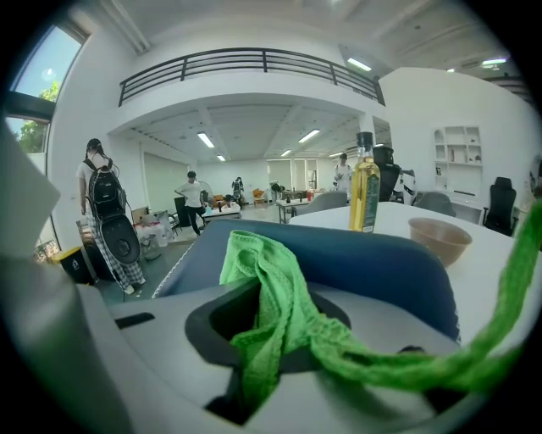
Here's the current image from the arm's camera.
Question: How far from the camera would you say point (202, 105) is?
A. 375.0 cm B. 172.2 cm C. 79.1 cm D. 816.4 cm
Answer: B

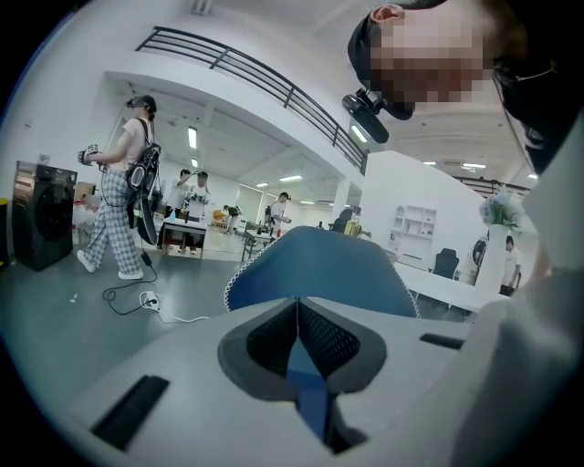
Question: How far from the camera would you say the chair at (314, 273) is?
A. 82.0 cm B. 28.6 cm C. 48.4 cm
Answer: B

